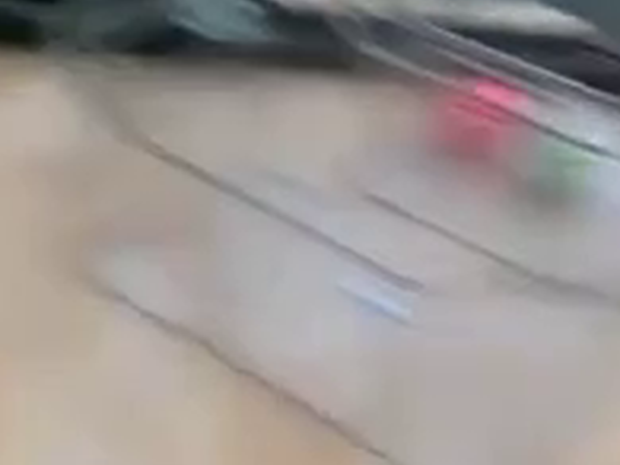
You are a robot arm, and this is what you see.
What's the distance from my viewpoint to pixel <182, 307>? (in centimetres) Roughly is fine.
I'd estimate 45 centimetres.
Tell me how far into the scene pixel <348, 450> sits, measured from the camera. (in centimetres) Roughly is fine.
Looks like 39 centimetres.
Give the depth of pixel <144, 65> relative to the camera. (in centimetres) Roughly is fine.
Approximately 67 centimetres.
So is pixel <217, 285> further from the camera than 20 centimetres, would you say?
yep
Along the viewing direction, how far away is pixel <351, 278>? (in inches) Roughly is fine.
Approximately 20 inches.
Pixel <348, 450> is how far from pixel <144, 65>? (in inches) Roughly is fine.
14 inches or so.
